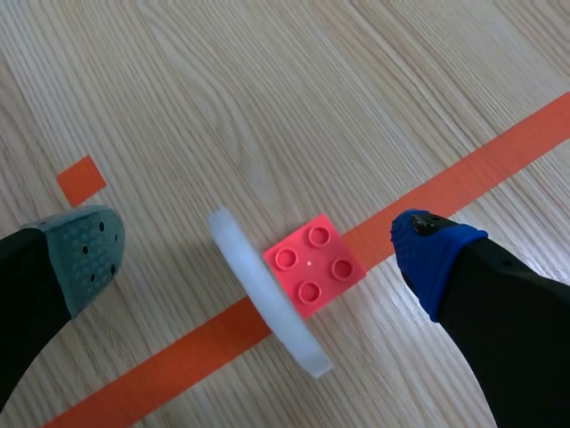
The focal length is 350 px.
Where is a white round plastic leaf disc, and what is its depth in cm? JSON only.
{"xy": [270, 300], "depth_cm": 15.7}
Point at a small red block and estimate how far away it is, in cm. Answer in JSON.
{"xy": [312, 263], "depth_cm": 16.0}
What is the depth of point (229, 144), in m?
0.178
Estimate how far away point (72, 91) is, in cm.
18.6
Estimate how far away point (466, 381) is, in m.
0.150
